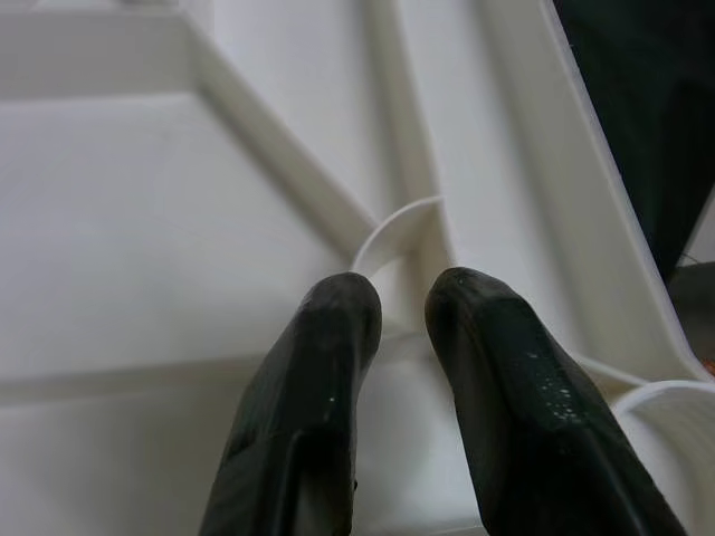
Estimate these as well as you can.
- closer one? point (525, 204) / point (317, 334)
- point (317, 334)
- What depth does the camera see point (374, 135) at?
- approx. 16.0 cm
- Report the point-to-point distance between point (528, 316) and point (525, 204).
- approx. 9.5 cm
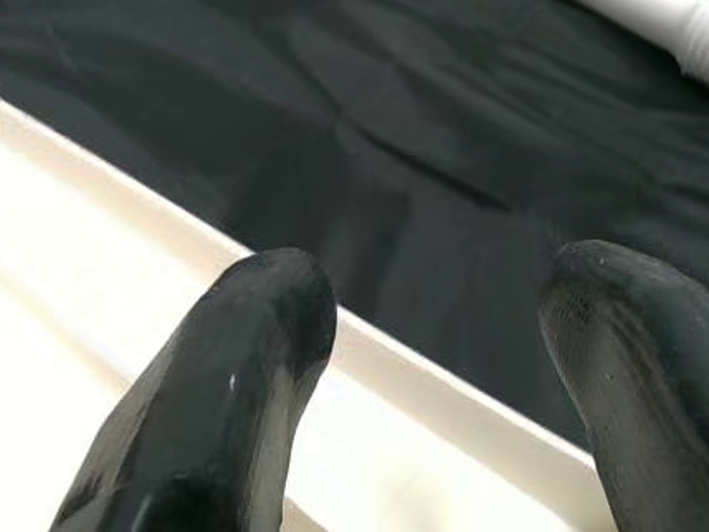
- closer one? point (402, 291) / point (475, 113)
- point (402, 291)
- What depth does the camera see point (280, 108) at?
- approx. 35.5 cm
- Report the point-to-point distance between point (354, 152) and point (280, 108).
- approx. 5.5 cm
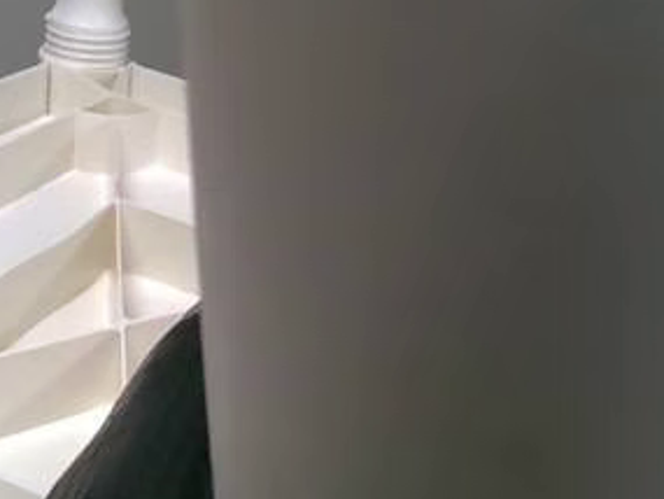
- What depth does the camera see point (399, 12) at?
- approx. 4.9 cm
- Report the point-to-point distance between point (518, 73) and point (418, 187).
- approx. 0.8 cm
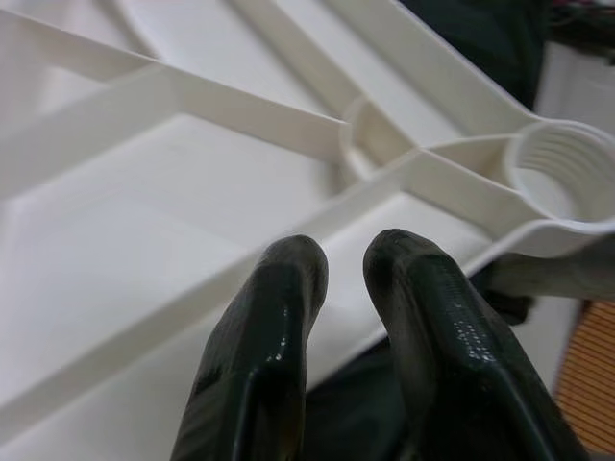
- What depth does the camera see point (285, 298) at?
- approx. 6.6 cm
- Report the point-to-point distance between point (252, 146) and point (362, 160).
- approx. 5.0 cm
